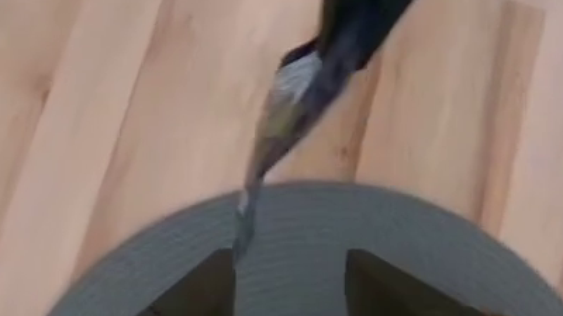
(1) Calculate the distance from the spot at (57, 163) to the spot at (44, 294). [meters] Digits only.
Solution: 0.073
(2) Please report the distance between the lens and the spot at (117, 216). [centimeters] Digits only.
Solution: 25.1
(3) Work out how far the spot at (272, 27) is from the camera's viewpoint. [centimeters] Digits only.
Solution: 28.3
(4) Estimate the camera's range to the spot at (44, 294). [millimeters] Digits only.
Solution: 238
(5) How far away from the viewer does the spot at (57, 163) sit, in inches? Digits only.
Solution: 9.9
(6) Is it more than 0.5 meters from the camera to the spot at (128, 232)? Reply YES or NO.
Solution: NO
